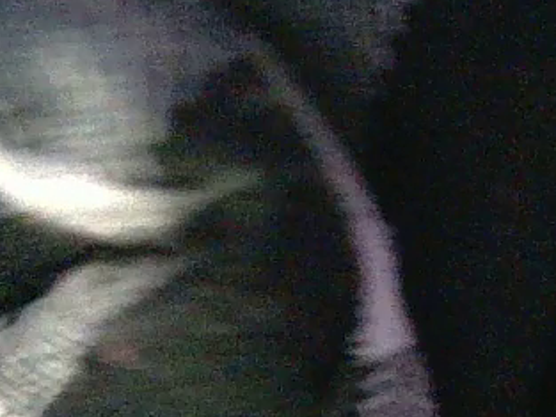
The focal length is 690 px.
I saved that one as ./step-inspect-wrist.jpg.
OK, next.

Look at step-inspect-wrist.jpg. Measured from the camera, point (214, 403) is 5.3 inches away.
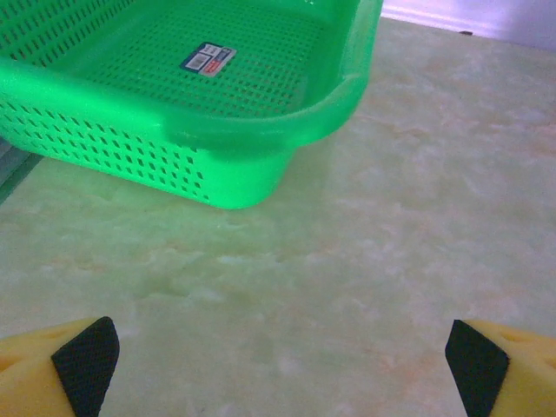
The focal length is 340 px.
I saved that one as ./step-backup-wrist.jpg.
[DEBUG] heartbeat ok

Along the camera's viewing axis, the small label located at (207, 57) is 12.4 inches out.
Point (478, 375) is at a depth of 3.2 inches.
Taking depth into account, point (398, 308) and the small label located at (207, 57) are 10.5 inches apart.
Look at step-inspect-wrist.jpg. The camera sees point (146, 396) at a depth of 5.3 inches.
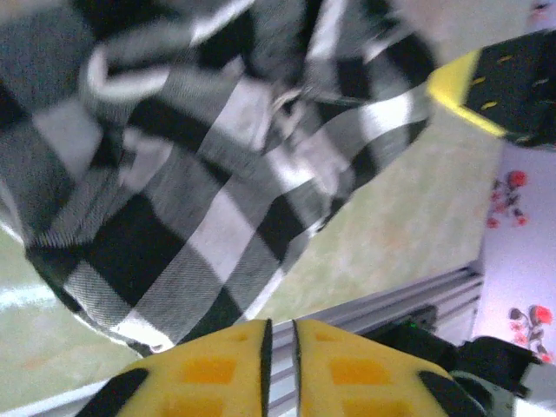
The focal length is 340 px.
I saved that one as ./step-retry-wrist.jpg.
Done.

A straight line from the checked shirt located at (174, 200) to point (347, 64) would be 5.5 inches long.
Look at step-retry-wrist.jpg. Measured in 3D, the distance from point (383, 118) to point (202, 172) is 6.0 inches.
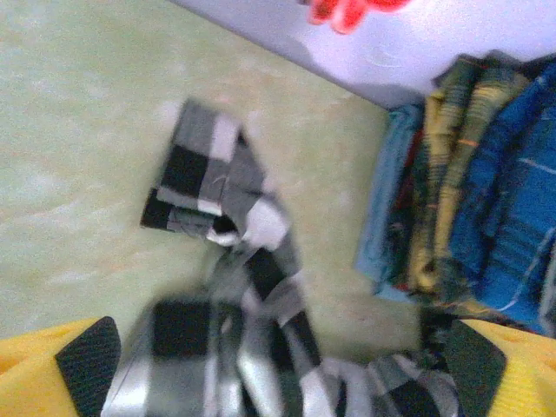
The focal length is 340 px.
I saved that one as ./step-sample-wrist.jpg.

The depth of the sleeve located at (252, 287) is 10.0 inches.
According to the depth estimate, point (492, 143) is 10.7 inches from the camera.
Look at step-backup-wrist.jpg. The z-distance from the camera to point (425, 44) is 15.6 inches.
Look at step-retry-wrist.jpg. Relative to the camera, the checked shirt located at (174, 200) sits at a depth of 6.5 inches.
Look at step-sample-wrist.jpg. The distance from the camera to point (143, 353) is 8.7 inches.
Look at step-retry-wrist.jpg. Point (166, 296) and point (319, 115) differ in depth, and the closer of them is point (166, 296).
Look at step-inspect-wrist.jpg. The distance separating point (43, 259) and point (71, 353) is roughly 0.8 inches.
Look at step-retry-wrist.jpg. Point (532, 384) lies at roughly 13.0 inches from the camera.
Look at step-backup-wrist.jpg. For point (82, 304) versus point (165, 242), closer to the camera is point (82, 304).
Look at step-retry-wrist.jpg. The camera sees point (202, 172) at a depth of 7.0 inches.
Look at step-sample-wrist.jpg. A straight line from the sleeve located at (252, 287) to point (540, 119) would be 10.1 inches long.
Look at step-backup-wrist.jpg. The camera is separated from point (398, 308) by 7.7 inches.
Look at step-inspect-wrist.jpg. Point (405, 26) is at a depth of 5.5 inches.
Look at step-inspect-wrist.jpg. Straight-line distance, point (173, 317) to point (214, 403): 0.7 inches.
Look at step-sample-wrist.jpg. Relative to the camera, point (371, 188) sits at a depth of 14.4 inches.
